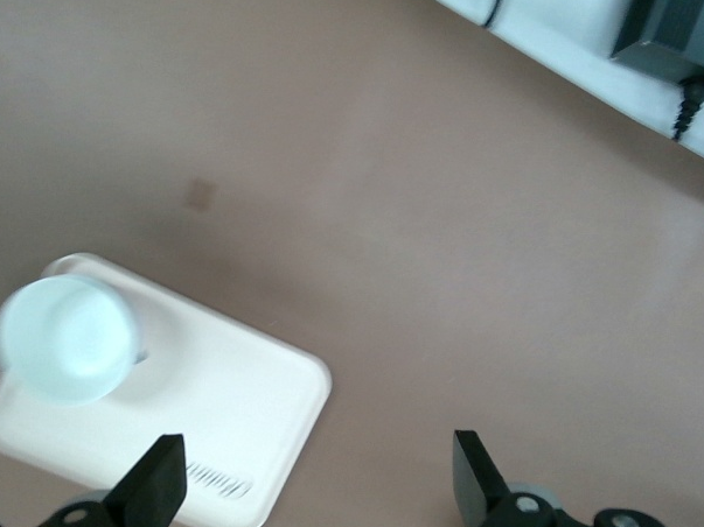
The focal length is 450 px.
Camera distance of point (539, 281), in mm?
It's about 488 mm away.
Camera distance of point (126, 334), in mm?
It's about 449 mm away.
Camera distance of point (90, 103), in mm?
It's about 444 mm away.
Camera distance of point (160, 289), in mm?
It's about 465 mm away.
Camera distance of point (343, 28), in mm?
It's about 450 mm away.
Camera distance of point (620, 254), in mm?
It's about 490 mm away.
